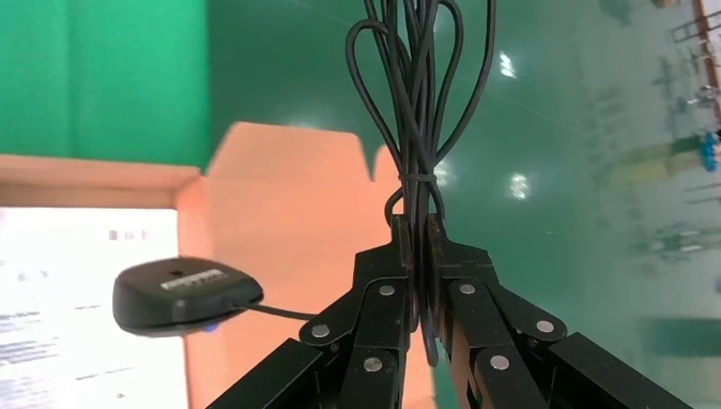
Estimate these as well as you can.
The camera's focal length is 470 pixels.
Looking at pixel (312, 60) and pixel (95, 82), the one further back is pixel (312, 60).
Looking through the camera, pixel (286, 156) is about 413 mm away.
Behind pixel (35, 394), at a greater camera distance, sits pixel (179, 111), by 117 mm.
